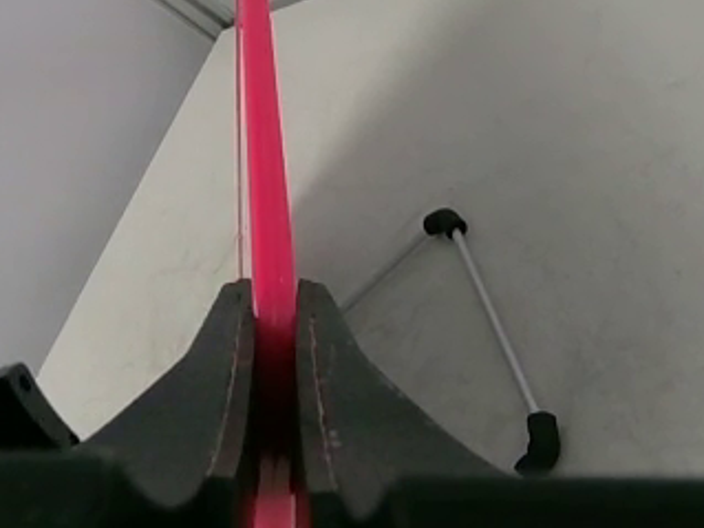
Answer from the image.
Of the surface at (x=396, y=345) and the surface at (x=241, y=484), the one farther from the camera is the surface at (x=396, y=345).
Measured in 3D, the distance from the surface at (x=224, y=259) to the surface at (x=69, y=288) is 31.7 centimetres.
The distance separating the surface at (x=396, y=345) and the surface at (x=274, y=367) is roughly 30.6 centimetres.
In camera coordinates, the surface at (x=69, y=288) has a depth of 85.6 centimetres.
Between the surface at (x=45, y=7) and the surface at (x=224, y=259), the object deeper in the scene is the surface at (x=45, y=7).
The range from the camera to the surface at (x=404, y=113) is 52.0 centimetres.
